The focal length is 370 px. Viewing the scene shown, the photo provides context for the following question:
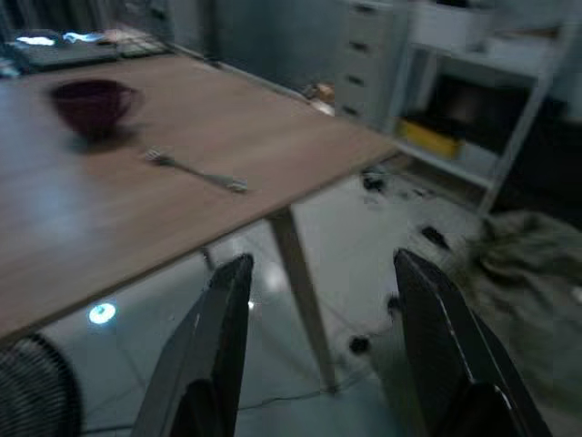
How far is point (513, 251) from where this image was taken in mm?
702

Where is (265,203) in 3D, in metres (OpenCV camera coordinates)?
(-0.033, -0.015, 0.405)

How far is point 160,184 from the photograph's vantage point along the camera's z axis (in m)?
0.43

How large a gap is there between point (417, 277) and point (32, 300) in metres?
0.32

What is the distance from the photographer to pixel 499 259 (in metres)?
0.72

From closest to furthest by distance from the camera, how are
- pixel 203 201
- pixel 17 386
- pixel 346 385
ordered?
1. pixel 203 201
2. pixel 17 386
3. pixel 346 385

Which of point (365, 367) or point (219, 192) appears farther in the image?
point (365, 367)

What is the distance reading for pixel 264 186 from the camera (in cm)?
43.3

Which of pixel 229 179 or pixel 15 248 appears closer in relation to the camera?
pixel 15 248

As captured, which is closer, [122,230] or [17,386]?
[122,230]

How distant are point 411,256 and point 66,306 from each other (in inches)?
11.24

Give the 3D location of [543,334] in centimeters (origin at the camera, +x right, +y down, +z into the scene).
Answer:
(39.5, 18.7, 59.0)

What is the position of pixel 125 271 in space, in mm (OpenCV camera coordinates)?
(-147, 47, 322)

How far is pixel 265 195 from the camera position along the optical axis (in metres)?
0.42

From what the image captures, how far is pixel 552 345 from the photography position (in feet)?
1.89

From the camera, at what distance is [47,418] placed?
52.2 centimetres

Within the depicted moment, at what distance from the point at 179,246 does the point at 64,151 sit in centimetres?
28.0

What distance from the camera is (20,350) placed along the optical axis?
1.676 ft

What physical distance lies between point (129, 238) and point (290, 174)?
0.645ft

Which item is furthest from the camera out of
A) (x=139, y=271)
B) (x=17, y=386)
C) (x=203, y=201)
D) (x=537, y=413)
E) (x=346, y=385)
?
(x=346, y=385)

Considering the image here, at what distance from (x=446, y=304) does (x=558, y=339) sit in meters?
0.64

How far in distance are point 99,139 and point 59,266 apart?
10.18 inches

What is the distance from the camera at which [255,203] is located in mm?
405
